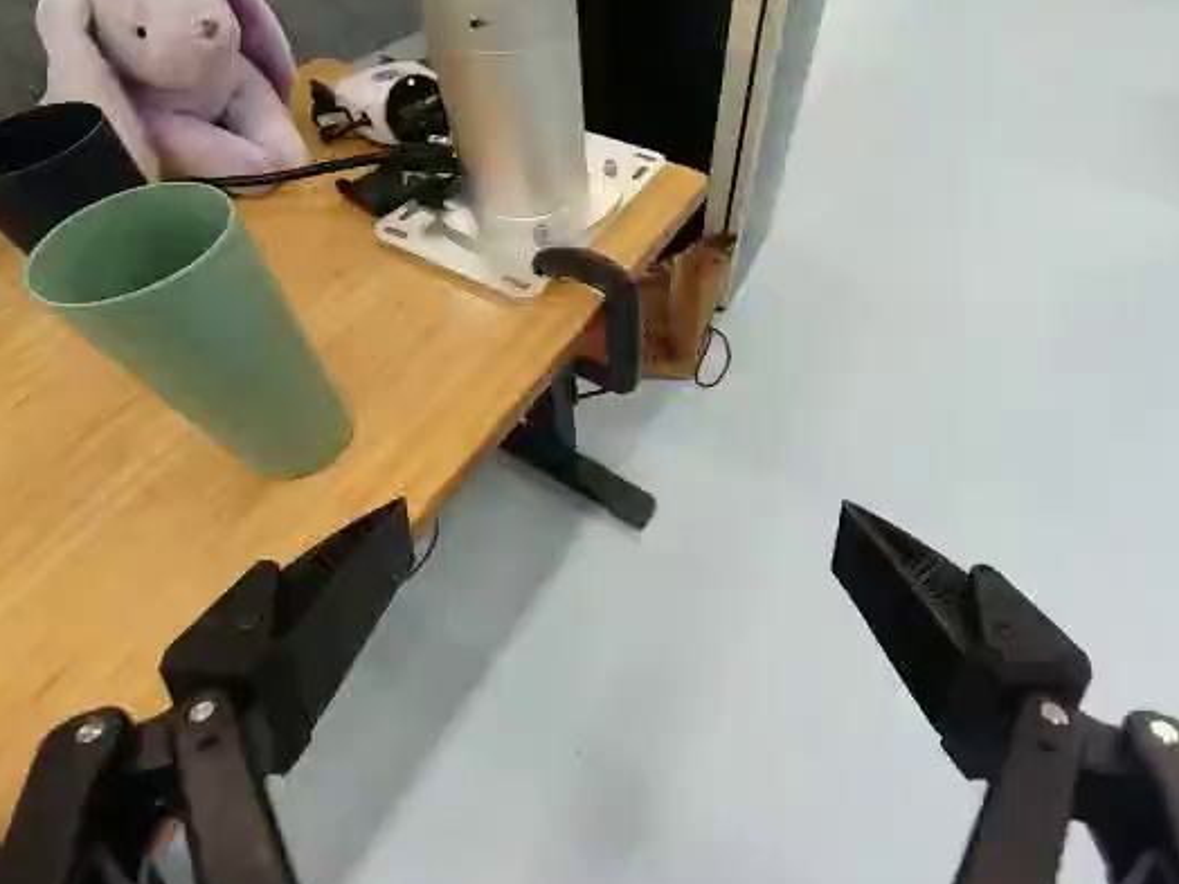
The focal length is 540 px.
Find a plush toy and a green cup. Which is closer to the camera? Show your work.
Plush toy: pixel (167, 50), depth: about 44.5 cm
Green cup: pixel (226, 347), depth: about 26.2 cm
Depths: 26.2 < 44.5
Answer: green cup
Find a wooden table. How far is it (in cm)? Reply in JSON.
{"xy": [57, 534], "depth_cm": 33.3}
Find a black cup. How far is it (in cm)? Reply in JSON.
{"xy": [48, 174], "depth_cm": 29.0}
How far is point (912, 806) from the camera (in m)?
0.802
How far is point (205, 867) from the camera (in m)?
0.079
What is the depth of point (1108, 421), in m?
1.244
